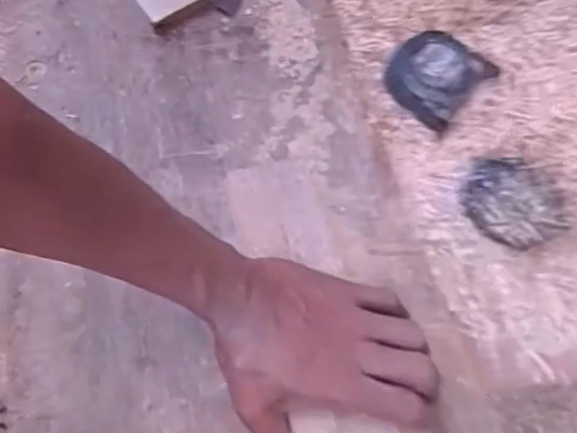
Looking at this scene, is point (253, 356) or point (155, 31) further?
point (155, 31)

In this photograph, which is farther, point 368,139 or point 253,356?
point 368,139

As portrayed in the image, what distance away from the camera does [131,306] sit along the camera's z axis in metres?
0.498

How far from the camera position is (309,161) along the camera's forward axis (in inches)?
22.52

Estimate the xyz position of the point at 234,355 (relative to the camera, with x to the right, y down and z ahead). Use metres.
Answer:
(-0.041, 0.093, 0.439)

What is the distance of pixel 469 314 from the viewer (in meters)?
0.578

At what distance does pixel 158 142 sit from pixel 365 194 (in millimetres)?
191

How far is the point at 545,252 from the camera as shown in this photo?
1.998ft

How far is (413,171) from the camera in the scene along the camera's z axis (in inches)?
24.26

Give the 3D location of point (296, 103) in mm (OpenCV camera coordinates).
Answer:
(4, -111, 594)

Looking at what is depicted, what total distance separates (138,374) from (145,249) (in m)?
0.172

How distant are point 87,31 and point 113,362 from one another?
331 mm

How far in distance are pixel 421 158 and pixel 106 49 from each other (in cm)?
32.5

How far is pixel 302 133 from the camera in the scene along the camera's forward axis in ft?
1.909

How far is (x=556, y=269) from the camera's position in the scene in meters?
0.607

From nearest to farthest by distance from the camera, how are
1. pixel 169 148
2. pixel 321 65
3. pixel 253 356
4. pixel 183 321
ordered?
pixel 253 356 < pixel 183 321 < pixel 169 148 < pixel 321 65

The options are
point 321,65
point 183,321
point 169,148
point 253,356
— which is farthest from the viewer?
point 321,65

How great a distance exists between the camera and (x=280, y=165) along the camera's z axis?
1.791 ft

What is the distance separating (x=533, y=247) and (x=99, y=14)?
46.1 cm

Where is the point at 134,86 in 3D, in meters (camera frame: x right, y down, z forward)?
(-0.151, -0.127, 0.568)

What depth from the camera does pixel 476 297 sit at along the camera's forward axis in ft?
1.916
